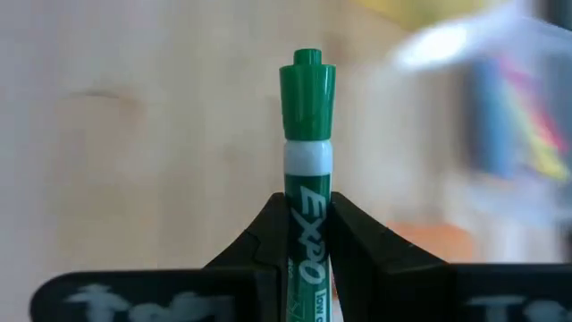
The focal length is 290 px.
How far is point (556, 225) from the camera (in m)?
0.357
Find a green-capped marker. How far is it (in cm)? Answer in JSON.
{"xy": [307, 77], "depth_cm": 8.9}
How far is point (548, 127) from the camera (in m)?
0.327
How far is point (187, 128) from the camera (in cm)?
19.8
